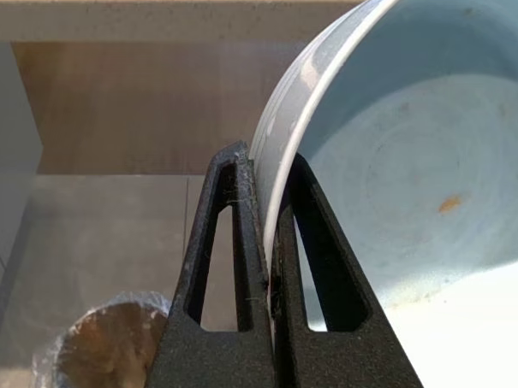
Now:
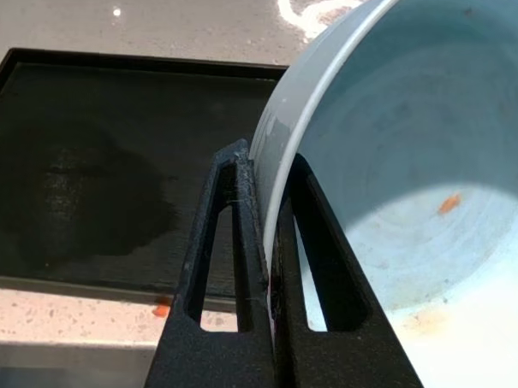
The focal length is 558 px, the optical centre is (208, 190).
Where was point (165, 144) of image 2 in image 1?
out of view
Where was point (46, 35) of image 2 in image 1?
out of view
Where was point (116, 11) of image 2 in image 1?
out of view
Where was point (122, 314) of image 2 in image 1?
out of view
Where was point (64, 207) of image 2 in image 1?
out of view
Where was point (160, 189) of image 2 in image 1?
out of view
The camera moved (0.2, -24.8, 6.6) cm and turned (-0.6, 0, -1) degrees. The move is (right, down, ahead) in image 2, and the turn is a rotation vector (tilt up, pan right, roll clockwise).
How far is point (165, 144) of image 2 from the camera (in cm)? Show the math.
Same point in image 1: out of view, so can't triangulate
Depth by eye: about 46.0 cm
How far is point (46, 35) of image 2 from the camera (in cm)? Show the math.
Same point in image 1: out of view, so can't triangulate
Depth by eye: about 57.6 cm
